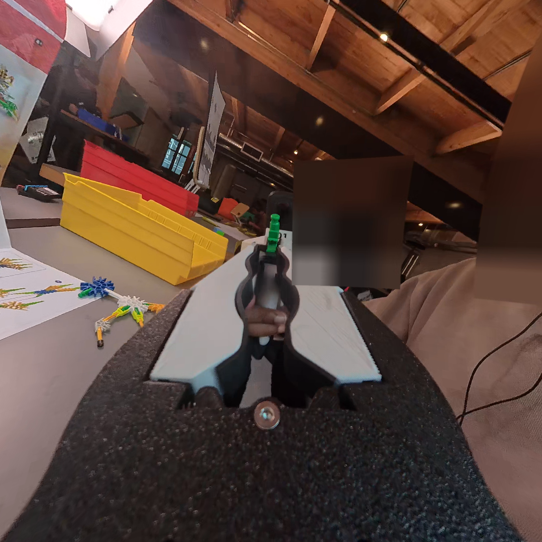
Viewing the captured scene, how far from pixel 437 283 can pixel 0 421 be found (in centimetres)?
47.9

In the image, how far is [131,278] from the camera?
1.305 ft

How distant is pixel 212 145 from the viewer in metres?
1.187

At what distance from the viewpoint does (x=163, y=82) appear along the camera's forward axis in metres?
4.648

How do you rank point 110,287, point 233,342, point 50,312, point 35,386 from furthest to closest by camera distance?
point 110,287 > point 50,312 > point 35,386 > point 233,342

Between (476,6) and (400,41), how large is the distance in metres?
0.649

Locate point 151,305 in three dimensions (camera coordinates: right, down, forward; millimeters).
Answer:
(-175, 51, 332)

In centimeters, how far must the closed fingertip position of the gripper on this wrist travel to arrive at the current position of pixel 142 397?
11.0

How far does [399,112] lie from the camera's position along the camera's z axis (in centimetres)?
353.9

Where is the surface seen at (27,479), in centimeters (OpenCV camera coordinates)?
(-13.9, 11.9, 13.0)

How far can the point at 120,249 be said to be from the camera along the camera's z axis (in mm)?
444

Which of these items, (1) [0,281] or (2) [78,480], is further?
(1) [0,281]

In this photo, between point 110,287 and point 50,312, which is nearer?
point 50,312

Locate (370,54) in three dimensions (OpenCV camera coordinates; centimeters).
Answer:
(126.8, -275.3, 289.7)

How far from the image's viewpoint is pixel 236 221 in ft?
11.073

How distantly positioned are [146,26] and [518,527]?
529.1cm

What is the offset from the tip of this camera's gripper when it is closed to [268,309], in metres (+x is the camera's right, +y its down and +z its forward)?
(-0.003, 0.057, 0.098)

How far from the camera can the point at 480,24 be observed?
1.933 m

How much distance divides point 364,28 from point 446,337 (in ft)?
10.451

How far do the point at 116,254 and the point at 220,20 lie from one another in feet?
14.212

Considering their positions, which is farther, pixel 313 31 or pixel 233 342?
pixel 313 31

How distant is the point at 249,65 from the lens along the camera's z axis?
3.426 m

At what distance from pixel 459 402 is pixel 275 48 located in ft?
14.583

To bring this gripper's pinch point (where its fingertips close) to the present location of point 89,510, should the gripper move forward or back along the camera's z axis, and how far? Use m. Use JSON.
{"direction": "back", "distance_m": 0.114}

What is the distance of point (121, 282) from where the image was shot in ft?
1.214

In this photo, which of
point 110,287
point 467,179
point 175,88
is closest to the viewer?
point 110,287

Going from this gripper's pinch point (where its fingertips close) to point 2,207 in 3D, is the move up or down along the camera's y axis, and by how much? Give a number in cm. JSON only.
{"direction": "up", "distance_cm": 10.2}
